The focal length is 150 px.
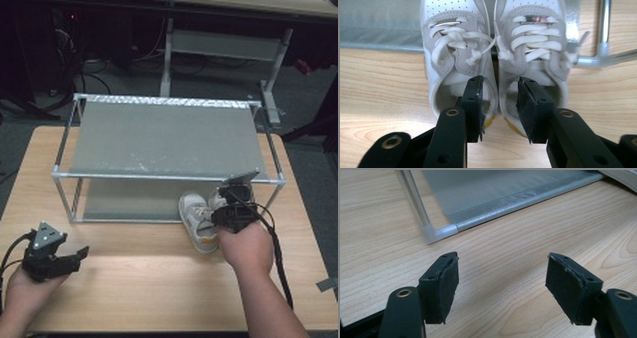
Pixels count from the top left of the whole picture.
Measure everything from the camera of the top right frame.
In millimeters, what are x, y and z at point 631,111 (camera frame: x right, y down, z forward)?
(169, 33, 179)

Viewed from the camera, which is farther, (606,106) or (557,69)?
(606,106)

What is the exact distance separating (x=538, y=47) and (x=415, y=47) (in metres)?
0.149

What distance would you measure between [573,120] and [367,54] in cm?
24.6

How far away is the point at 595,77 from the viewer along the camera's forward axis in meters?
0.182

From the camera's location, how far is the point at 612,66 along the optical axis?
0.596ft

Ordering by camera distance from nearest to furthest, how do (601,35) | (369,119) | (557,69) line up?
1. (557,69)
2. (601,35)
3. (369,119)

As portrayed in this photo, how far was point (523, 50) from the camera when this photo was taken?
4.60 inches

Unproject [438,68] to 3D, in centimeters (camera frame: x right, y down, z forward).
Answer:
(-3.8, -1.2, 11.6)

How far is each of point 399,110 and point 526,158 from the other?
0.171 metres

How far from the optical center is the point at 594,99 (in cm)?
18.2

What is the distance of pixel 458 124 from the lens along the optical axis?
0.207 feet

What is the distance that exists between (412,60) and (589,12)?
0.230 meters

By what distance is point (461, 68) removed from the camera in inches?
4.91

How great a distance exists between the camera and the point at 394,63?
199 mm

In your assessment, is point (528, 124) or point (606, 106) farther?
point (606, 106)

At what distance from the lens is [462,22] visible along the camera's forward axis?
0.132 meters

